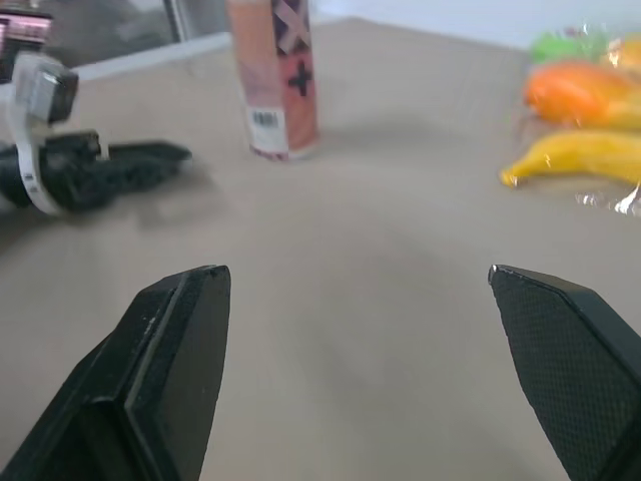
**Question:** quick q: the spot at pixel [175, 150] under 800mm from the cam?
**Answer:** Yes

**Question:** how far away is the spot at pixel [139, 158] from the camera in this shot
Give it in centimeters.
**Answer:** 33.3cm

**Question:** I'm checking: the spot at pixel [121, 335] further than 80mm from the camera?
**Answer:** No

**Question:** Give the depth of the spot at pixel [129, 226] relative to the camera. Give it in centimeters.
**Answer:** 33.0cm

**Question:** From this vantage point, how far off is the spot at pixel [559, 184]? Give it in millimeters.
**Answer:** 327mm

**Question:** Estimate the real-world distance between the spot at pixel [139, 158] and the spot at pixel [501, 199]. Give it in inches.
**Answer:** 12.0in

